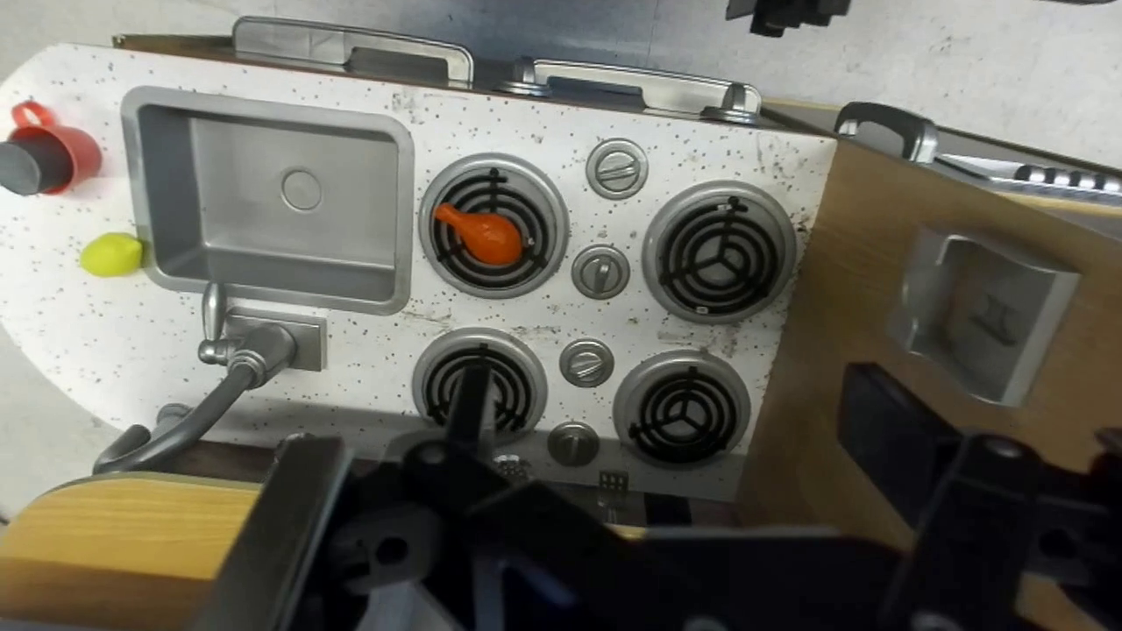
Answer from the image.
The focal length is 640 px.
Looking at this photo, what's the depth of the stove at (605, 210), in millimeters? 564 millimeters
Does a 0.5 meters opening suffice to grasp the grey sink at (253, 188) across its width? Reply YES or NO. YES
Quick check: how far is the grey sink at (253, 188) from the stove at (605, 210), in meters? 0.354 meters
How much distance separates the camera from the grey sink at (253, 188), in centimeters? 63.9 centimeters
